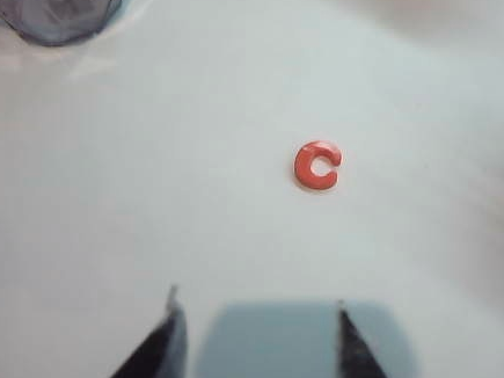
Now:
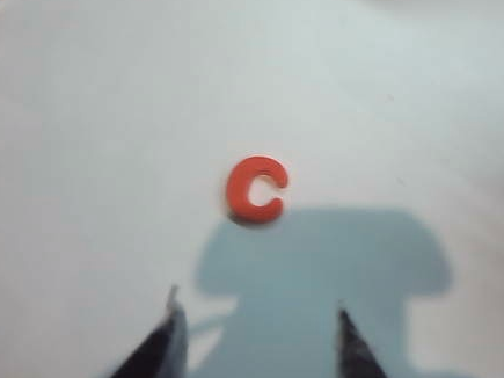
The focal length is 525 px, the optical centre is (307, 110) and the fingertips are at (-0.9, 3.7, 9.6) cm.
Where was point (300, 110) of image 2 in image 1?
[350, 110]
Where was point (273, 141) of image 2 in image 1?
[329, 129]
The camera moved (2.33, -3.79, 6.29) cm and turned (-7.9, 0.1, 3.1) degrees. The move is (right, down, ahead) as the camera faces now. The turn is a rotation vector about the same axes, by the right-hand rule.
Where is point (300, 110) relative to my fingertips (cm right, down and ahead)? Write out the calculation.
Same point in image 1: (350, 110)
Lens distortion: small
Corrected for the turn = (350, 110) rotated by (7.9, -0.1, -3.1) degrees = (347, 35)
Parallax in y = 35 - 110 = -75 px
Pixels from centre = 35 - 110 = -75 px
Depth = (focal length * move down - pixels from centre * move ahead) / parallax = (525 * (-3.79) - (-75) * 6.29) / (-75) = (-1989.75 - (-471.75)) / (-75) = -1518 / (-75) = 20.2 cm
Right of the camera = (x - centre x) * depth / focal length = (300 - 307) * 20.2 / 525 = -0.3 cm
Down from the camera = (y - centre y) * depth / focal length = (110 - 110) * 20.2 / 525 = 0.0 cm
Offset = (right, down, depth) - fingertips = (-0.3, 0.0, 20.2) - (-0.9, 3.7, 9.6) = (0.6, -3.7, 10.6) cm
If I closed now, would that point be between the fingertips? no
